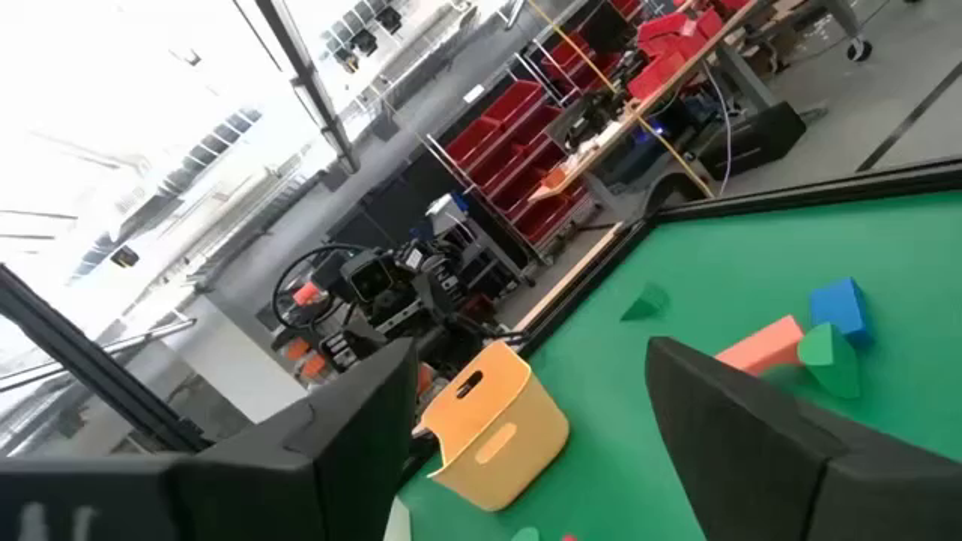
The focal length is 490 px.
Is a small rightward camera yaw a good way to centre the green block at <827, 353>? Return JSON.
Answer: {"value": "yes"}
If someone crossed the green block at <827, 353> over to the gripper's opposite side, would it move right or left as seen by the camera? Return JSON.
Answer: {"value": "left"}
